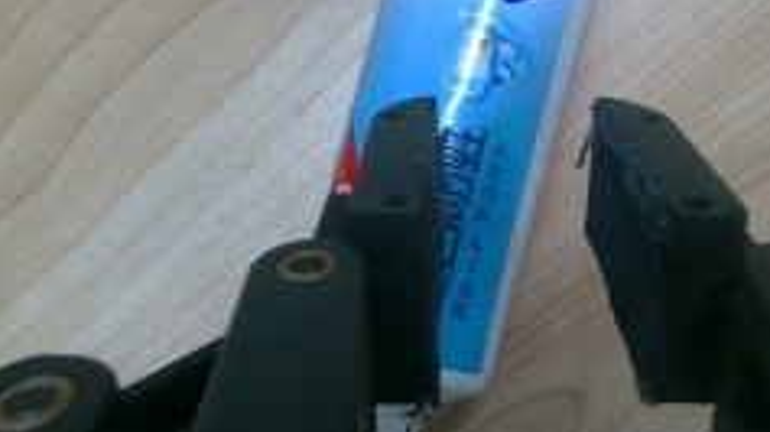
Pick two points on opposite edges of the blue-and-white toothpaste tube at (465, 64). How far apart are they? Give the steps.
Real span ~ 3.7 cm
Opposite edges: (375, 39), (563, 91)
Span in pixels = sqrt((563 - 375)**2 + (91 - 39)**2) = 195 px
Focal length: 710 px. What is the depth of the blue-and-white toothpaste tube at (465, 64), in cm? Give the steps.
Depth = focal length * real span / span in pixels = 710 * 3.7 / 195 = 13.5 cm
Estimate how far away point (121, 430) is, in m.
0.062
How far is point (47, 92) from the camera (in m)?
0.157
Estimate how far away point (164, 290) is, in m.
0.153
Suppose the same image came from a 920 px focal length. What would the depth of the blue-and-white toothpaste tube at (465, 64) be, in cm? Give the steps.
Depth = focal length * real span / span in pixels = 920 * 3.7 / 195 = 17.5 cm
